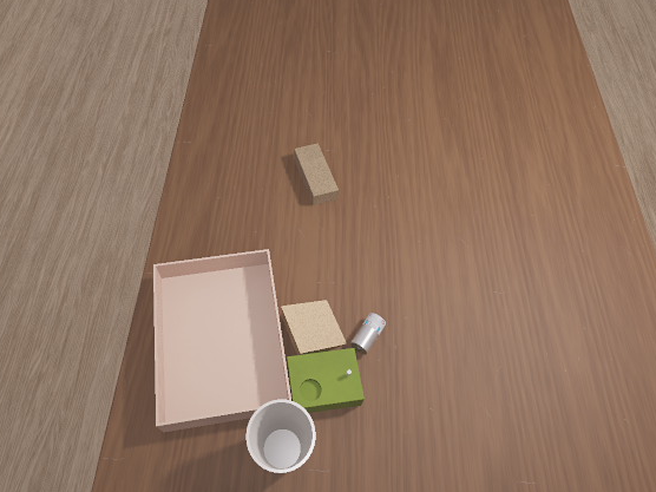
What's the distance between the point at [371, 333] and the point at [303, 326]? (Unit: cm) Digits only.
8.8
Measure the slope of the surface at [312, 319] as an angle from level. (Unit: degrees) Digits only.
29
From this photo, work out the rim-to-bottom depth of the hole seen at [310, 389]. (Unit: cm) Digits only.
0.6
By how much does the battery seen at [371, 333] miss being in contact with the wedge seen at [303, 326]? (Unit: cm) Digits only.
0.9
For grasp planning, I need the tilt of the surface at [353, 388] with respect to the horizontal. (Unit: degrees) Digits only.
0
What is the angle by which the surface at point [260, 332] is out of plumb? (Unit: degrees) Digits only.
90
